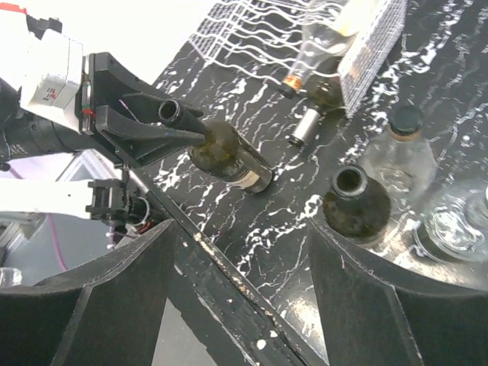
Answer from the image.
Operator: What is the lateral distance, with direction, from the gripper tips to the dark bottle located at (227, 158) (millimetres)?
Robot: left by 21 millimetres
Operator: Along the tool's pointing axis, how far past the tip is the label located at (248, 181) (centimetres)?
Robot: approx. 23.9 centimetres
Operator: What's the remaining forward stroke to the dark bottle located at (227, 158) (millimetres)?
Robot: approx. 200 millimetres
